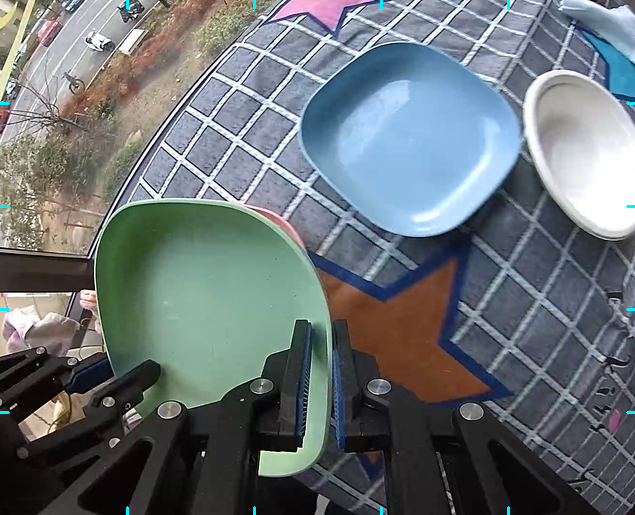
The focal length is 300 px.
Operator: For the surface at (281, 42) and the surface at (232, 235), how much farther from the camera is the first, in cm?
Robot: 8.7 centimeters
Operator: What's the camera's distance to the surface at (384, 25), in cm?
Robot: 20.5 centimeters
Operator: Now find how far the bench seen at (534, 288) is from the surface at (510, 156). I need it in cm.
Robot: 9.5 centimeters
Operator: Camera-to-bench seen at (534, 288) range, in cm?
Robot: 17.2 centimeters
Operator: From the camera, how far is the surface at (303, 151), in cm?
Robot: 19.2 centimeters
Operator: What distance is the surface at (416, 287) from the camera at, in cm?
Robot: 19.3 centimeters
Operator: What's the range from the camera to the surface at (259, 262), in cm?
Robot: 13.5 centimeters
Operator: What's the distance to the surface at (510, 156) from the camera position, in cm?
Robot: 15.9 centimeters
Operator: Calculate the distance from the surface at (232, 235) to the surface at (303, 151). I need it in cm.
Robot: 8.9 centimeters
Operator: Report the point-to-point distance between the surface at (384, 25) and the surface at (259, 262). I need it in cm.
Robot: 24.1 centimeters
